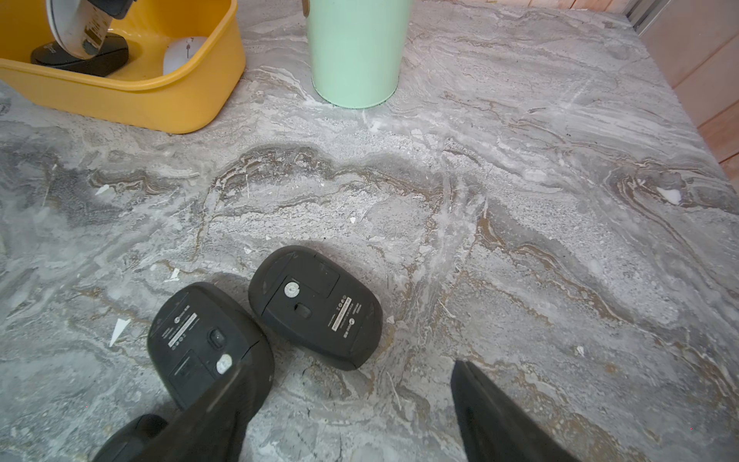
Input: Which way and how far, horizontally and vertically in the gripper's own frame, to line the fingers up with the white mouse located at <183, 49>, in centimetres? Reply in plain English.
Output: Aligning the claw with the white mouse located at <183, 49> in the gripper's own frame takes 20.1 cm left and 12.7 cm up.
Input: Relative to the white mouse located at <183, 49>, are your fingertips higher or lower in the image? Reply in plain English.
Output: In the image, the fingertips appear lower than the white mouse located at <183, 49>.
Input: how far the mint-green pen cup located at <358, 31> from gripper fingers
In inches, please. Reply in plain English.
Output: Straight-line range from the fingertips to the mint-green pen cup located at <358, 31>: 10.3 in.
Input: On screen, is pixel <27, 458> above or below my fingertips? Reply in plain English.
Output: Pixel <27, 458> appears below the fingertips in the picture.
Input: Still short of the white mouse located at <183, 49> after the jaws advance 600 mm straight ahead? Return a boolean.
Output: False
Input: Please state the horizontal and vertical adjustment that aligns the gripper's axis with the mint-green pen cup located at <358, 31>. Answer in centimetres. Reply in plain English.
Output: To center the mint-green pen cup located at <358, 31> on the tool axis, the gripper moves 0.1 cm right and 13.2 cm up.
